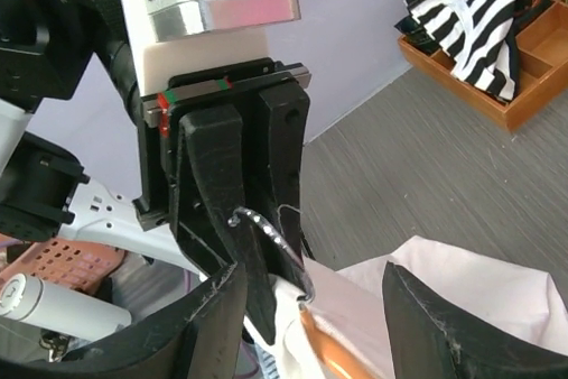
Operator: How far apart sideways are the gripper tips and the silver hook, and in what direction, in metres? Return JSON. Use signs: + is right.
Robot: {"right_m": -0.031}
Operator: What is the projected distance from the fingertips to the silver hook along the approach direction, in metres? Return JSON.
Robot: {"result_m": 0.048}
